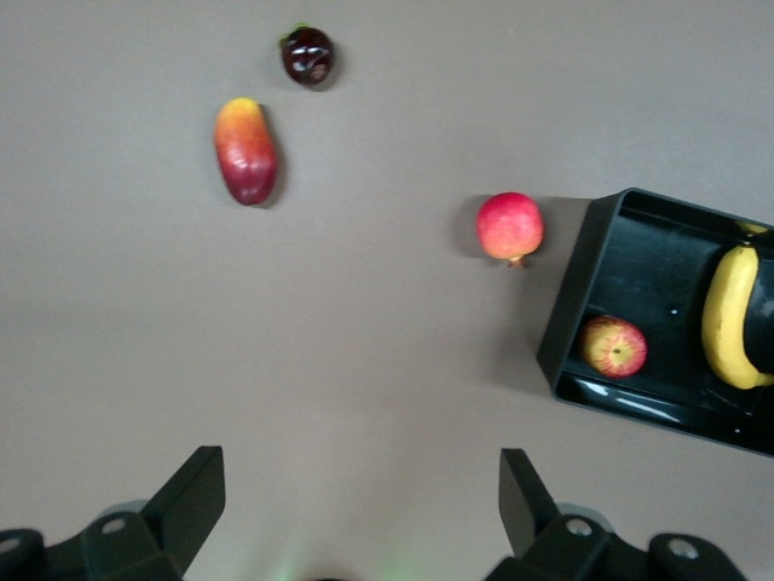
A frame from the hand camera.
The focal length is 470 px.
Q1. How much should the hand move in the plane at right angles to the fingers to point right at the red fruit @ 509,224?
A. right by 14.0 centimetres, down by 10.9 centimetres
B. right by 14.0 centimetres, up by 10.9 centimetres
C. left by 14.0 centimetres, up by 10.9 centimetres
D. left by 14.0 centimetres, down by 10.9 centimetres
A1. B. right by 14.0 centimetres, up by 10.9 centimetres

